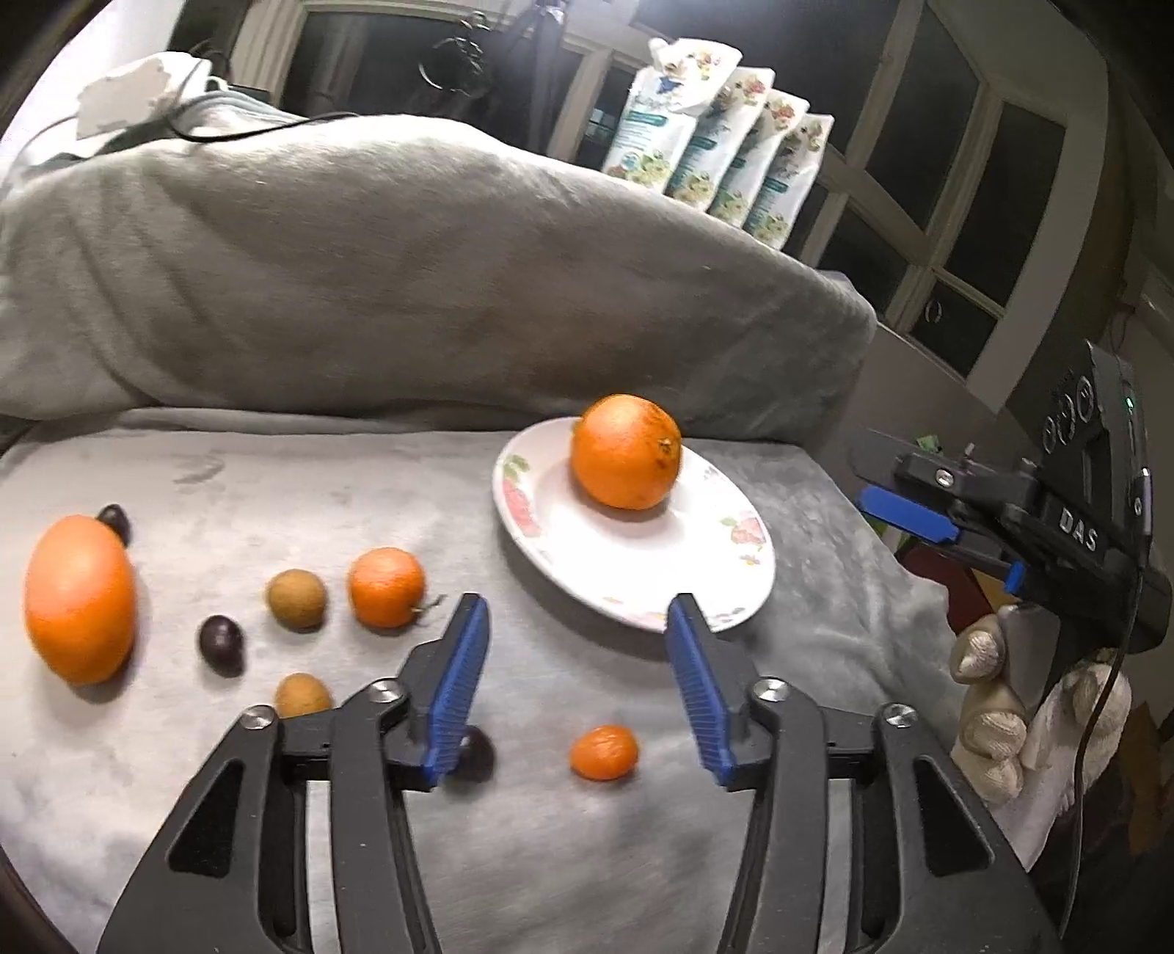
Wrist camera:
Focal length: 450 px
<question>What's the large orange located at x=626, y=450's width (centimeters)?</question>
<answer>approx. 7.0 cm</answer>
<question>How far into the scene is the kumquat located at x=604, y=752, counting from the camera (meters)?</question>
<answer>approx. 0.160 m</answer>
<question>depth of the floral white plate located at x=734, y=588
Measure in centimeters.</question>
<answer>approx. 25.3 cm</answer>
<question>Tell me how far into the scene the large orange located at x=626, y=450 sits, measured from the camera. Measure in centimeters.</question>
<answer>approx. 26.2 cm</answer>
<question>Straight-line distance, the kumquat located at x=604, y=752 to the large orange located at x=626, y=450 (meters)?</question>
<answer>approx. 0.165 m</answer>
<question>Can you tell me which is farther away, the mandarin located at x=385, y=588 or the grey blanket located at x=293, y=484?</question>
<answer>the grey blanket</answer>
